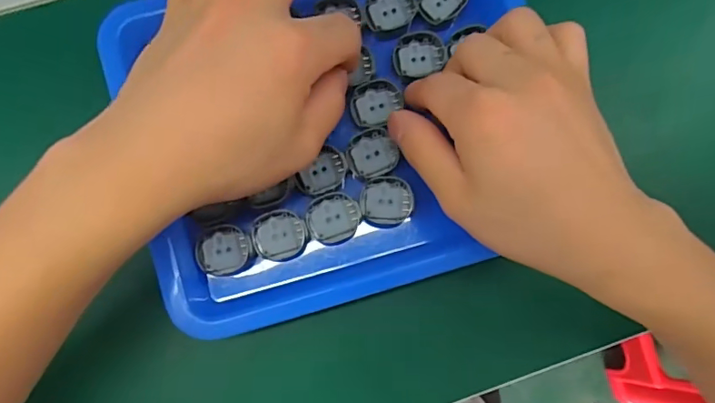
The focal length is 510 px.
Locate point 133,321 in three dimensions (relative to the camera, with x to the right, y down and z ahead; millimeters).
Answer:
(-135, 72, 307)

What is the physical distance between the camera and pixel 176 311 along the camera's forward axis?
0.811 ft

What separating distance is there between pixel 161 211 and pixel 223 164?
0.03m

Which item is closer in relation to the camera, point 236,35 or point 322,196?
point 236,35

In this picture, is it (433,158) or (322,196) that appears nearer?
(433,158)

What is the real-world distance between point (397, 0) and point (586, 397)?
949mm

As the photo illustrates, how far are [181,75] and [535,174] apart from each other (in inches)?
5.65

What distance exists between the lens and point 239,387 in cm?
31.4

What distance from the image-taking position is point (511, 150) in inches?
8.05

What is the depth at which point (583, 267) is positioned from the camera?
0.21 m

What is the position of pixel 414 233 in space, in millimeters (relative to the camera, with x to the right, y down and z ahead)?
(31, 17, 274)

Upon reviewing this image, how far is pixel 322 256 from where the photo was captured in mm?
274

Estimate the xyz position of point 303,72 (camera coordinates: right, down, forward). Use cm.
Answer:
(-2.1, -5.2, 21.1)

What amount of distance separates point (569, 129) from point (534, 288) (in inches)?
4.65

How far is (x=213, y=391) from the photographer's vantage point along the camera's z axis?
0.31m

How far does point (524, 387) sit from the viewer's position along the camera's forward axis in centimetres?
95.2

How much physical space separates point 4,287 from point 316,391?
18.9cm

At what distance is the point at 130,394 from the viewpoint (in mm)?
299

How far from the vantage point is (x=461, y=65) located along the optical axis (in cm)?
25.1

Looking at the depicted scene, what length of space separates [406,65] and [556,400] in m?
0.91

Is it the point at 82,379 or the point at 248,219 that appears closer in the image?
the point at 248,219

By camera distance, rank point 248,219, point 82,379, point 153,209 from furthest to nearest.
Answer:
point 82,379
point 248,219
point 153,209

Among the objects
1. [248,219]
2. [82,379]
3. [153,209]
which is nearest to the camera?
[153,209]
